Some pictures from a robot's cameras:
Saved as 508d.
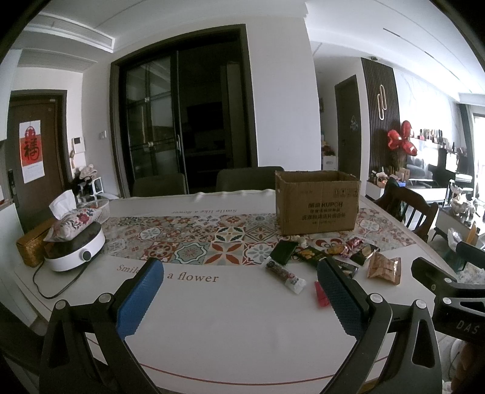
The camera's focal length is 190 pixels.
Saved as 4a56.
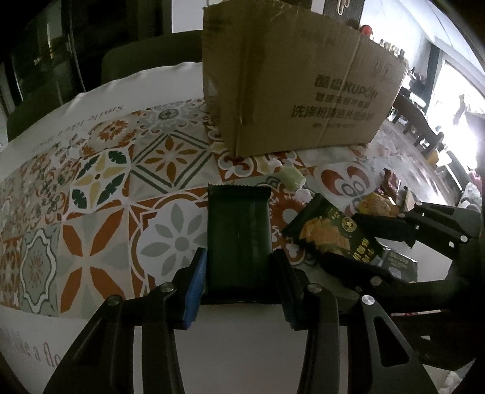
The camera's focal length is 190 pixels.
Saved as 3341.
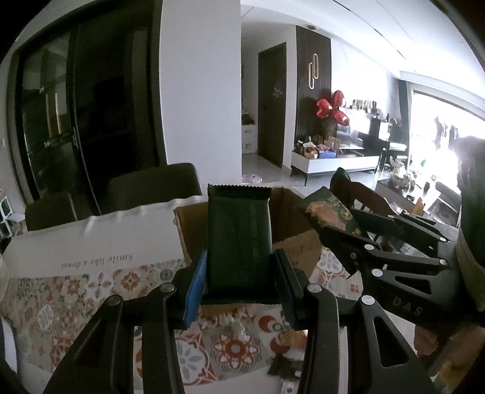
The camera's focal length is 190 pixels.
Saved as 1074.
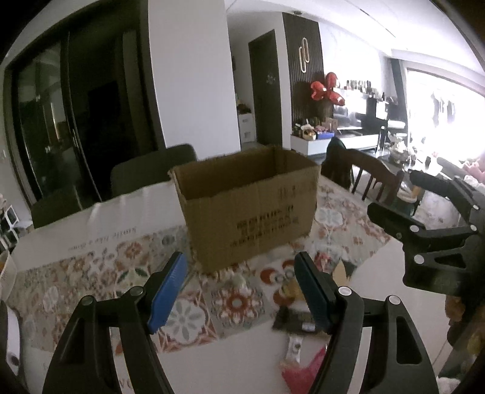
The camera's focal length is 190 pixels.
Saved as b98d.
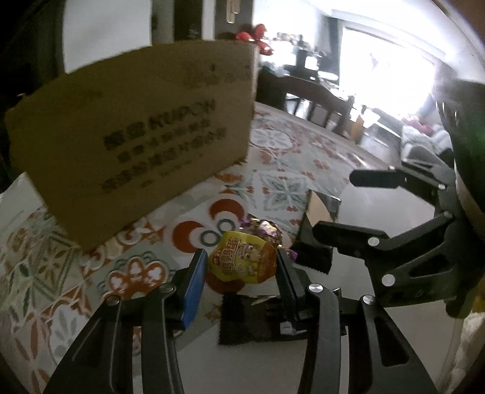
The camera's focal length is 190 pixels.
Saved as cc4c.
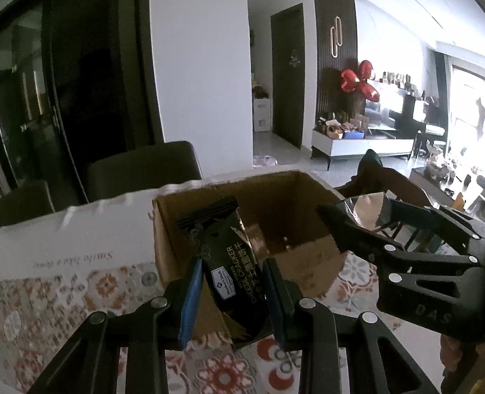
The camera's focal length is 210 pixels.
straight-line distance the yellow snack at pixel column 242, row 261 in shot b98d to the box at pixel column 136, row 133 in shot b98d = 11.9 cm
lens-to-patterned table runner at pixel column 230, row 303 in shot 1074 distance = 26.1 cm
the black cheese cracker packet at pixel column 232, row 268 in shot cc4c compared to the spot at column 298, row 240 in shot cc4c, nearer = The black cheese cracker packet at pixel column 232, row 268 in shot cc4c
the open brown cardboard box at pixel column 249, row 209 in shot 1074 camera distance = 26.6 cm
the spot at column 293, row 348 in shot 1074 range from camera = 18.0 cm
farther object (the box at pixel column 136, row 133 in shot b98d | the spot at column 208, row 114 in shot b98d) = The spot at column 208, row 114 in shot b98d
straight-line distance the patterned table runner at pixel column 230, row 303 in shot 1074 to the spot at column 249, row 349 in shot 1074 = 8.2 cm
